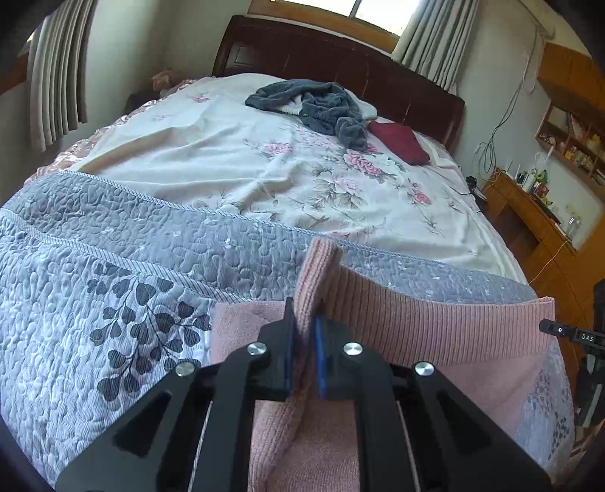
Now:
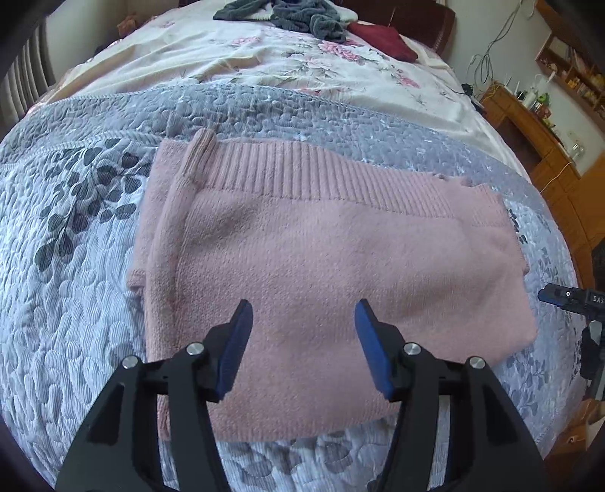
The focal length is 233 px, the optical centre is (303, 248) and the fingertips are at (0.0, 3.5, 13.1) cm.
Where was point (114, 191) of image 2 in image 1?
[174, 340]
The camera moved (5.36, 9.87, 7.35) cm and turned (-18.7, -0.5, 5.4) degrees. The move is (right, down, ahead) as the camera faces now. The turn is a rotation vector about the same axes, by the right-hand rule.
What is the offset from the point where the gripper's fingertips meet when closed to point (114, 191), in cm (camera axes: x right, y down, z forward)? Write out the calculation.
In image 1: (174, 340)
Lens distortion: too large to triangulate
Estimated depth: about 17.0 cm
Right of the camera: about -19.1 cm
Down from the camera: about -5.7 cm
From the fingertips = (right, down, depth) - fingertips = (-19.1, -5.7, 17.0) - (0.0, 3.5, 13.1) = (-19.1, -9.2, 3.9) cm
If I closed now, would that point be between the fingertips? no
